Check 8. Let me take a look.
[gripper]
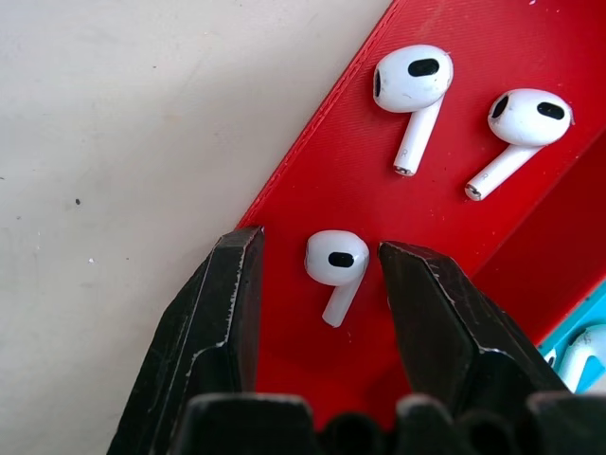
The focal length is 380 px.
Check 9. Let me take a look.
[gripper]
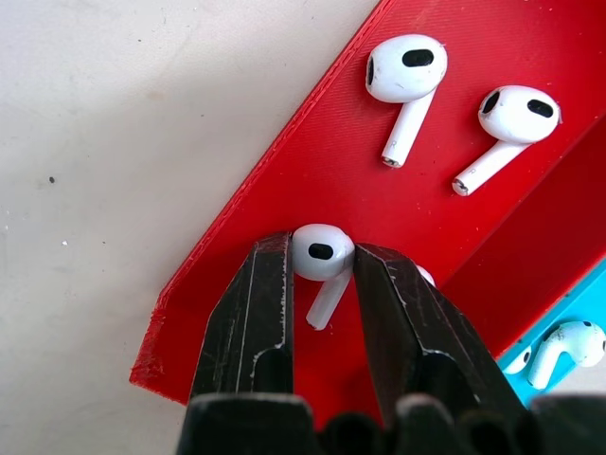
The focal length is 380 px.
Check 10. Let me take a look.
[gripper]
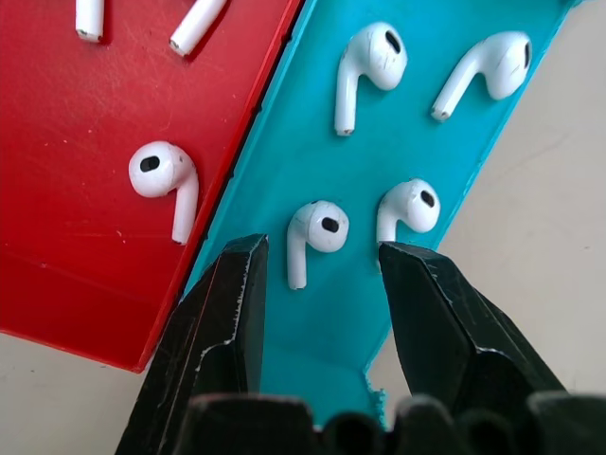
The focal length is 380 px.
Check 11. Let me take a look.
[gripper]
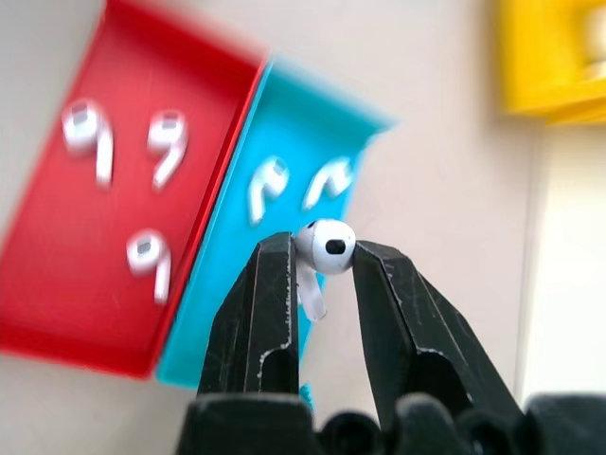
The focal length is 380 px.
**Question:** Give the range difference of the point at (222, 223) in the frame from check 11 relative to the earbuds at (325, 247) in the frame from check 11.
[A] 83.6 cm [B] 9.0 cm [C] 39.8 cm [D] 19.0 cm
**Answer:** B

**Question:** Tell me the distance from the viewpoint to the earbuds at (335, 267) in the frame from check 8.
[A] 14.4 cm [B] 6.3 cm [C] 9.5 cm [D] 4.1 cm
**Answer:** C

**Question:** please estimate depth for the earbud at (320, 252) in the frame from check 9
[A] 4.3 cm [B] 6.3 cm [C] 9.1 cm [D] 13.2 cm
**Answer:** C

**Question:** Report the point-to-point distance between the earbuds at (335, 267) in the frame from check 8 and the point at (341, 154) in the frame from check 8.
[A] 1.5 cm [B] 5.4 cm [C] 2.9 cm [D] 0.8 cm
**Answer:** C

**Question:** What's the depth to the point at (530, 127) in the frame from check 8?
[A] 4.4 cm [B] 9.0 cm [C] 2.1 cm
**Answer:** B

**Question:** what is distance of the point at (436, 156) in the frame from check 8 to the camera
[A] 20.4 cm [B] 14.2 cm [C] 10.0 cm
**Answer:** C

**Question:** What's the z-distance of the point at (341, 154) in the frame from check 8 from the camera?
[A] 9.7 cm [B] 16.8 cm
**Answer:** A

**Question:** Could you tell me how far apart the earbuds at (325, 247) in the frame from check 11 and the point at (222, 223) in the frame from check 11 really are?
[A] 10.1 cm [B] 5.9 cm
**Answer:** A

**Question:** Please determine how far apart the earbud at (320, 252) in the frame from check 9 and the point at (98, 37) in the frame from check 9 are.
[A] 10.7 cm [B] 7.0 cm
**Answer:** B

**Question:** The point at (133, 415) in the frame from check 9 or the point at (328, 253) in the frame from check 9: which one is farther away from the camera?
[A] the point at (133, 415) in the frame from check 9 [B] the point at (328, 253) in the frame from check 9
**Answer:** A

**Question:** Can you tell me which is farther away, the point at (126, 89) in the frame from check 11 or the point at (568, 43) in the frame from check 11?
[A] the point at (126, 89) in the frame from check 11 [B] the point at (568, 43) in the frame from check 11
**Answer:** B

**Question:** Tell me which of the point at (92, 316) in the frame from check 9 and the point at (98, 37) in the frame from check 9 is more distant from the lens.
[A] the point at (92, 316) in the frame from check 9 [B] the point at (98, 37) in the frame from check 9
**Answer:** A

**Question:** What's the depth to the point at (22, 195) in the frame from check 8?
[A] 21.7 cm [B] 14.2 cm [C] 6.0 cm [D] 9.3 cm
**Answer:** D

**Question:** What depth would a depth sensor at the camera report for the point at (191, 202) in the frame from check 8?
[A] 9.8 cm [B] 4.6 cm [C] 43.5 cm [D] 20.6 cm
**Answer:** A

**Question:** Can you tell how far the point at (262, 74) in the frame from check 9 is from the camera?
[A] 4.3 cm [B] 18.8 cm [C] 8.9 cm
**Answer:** C

